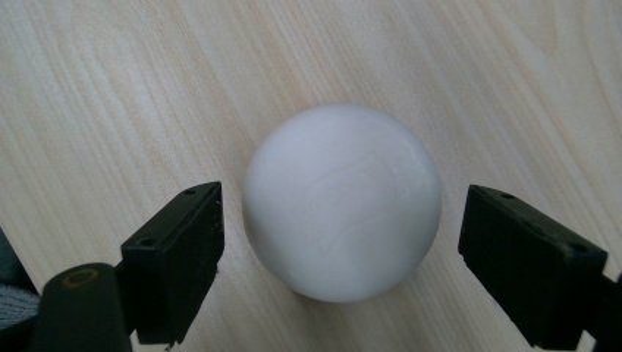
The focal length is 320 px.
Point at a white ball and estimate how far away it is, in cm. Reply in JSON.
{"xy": [342, 201], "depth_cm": 10.0}
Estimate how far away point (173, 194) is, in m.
0.133
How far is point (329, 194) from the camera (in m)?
0.100
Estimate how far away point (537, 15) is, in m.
0.135
